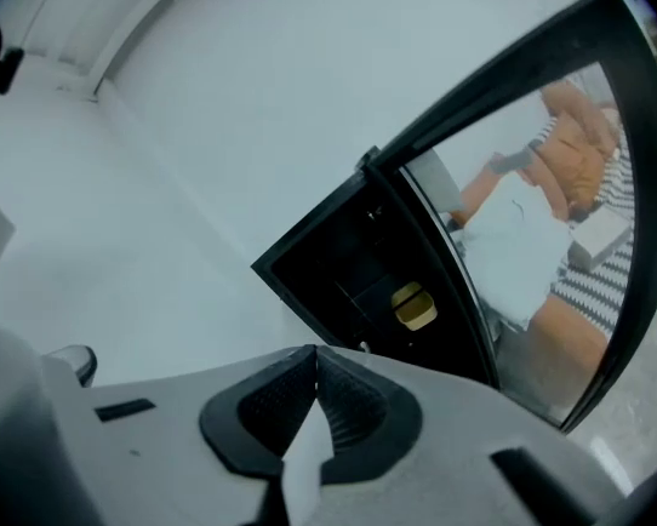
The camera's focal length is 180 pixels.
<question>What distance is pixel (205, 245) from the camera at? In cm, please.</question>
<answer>72.7</answer>
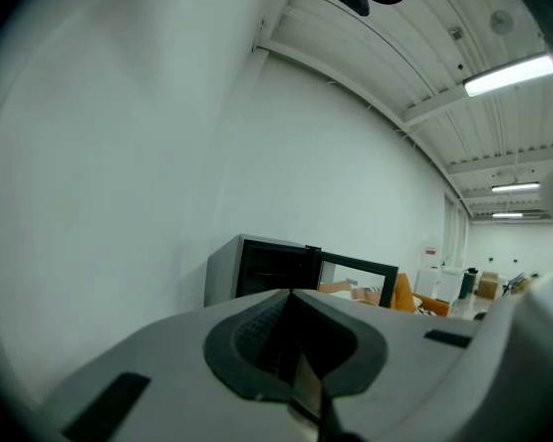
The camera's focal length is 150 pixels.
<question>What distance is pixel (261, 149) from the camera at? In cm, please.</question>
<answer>103.6</answer>
